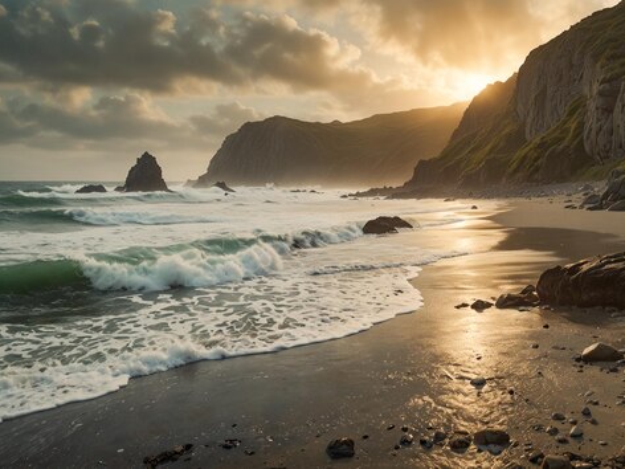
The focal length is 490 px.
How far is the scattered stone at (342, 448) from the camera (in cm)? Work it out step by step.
Edges: (326, 449), (355, 449)
Real size ≈ 34.5 cm
Apparent size = 355 - 326 = 29 px
Depth = focal length × real size / apparent size = 490 × 34.5 / 29 = 582.9 cm
